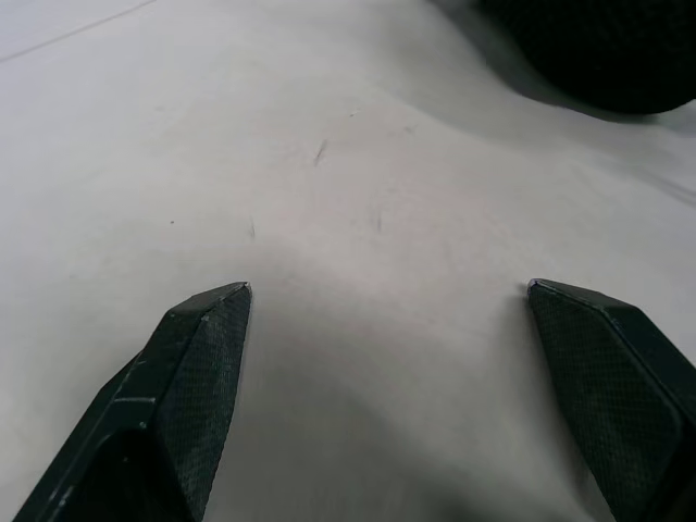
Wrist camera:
(1) Depth to point (159, 396), please.
Solution: Point (159, 396) sits 6.0 centimeters from the camera.
(2) What depth does the camera see point (256, 335) at?
Solution: The range from the camera to point (256, 335) is 9.9 centimeters.
(3) What's the depth to point (521, 207)?
Solution: From the viewpoint of this photo, point (521, 207) is 12.3 centimeters away.
(4) Find the depth of point (641, 447).
Solution: Looking through the camera, point (641, 447) is about 6.3 centimeters away.
(5) Next, the distance between point (256, 335) and point (159, 396).
Solution: The segment joining point (256, 335) and point (159, 396) has a length of 3.9 centimeters.
